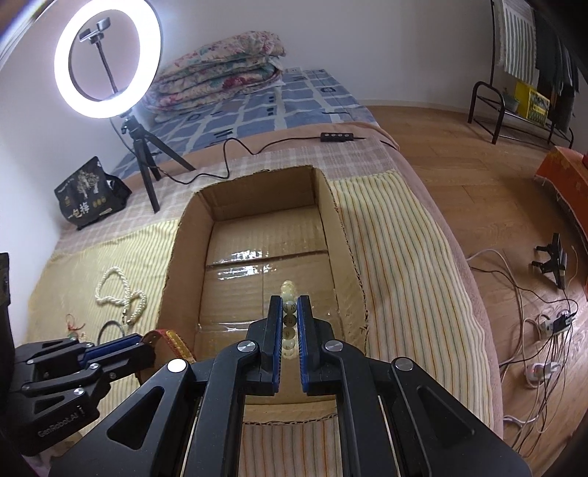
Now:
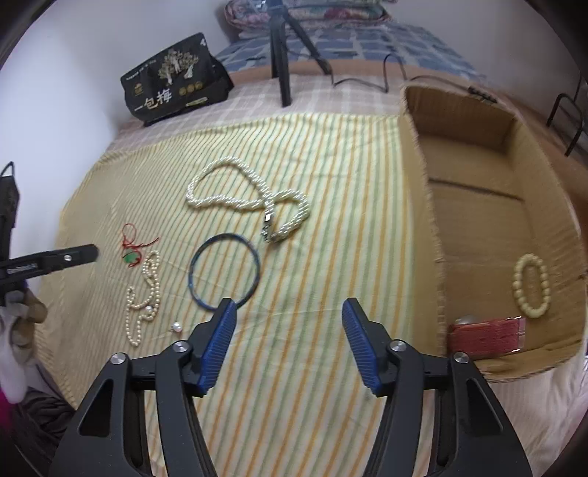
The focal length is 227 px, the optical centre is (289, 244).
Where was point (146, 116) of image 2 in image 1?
[77, 222]
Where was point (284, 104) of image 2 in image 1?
[154, 210]
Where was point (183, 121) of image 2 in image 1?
[99, 229]
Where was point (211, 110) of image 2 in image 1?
[114, 220]
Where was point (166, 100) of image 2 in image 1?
[86, 211]
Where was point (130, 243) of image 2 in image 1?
[71, 327]
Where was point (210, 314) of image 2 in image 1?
hidden
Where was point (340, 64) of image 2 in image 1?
[205, 154]
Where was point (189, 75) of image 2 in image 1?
[96, 191]
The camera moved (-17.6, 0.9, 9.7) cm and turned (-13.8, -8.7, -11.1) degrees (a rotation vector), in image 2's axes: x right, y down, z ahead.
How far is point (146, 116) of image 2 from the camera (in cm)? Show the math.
Match in image 1: (77, 222)
Lens distortion: too large to triangulate
Depth: about 36.6 cm
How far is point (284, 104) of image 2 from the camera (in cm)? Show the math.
Match in image 1: (154, 210)
Lens distortion: too large to triangulate
Depth: about 29.6 cm
